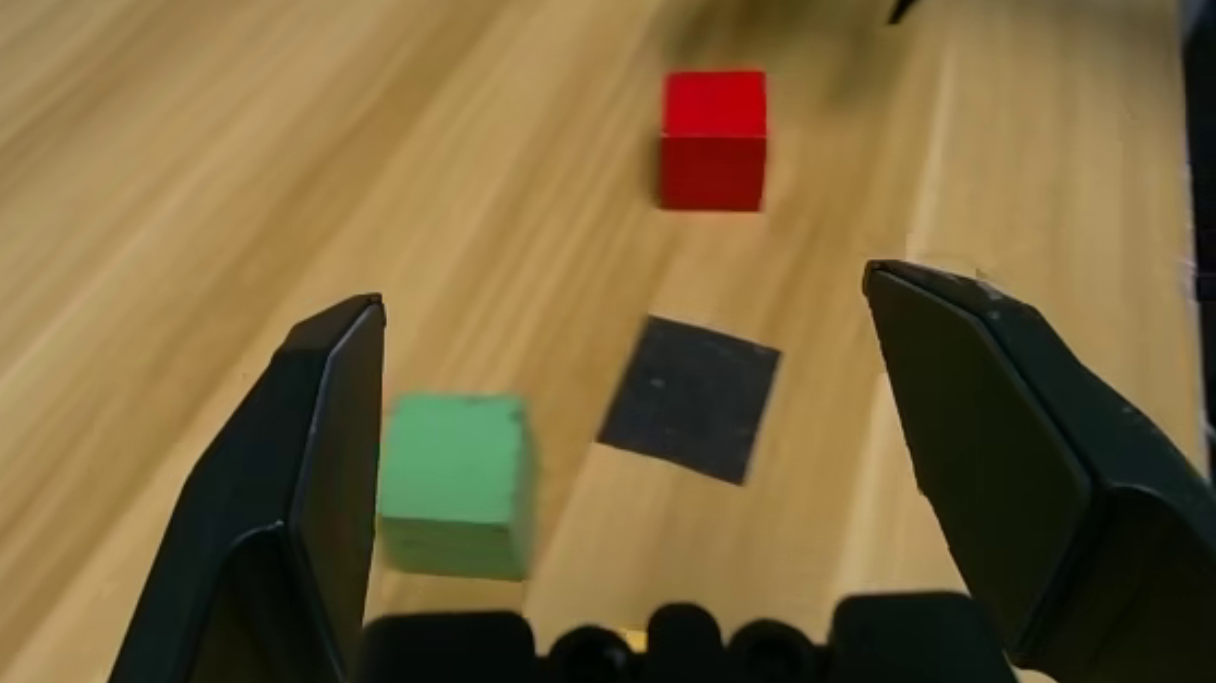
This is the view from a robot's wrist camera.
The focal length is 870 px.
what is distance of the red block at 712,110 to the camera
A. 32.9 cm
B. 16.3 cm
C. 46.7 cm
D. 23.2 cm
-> A.
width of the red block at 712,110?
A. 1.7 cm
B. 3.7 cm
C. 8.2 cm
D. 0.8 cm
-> B.
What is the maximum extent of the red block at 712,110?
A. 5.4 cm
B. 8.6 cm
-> A.
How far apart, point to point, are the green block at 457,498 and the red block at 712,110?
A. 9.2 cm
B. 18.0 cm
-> B.
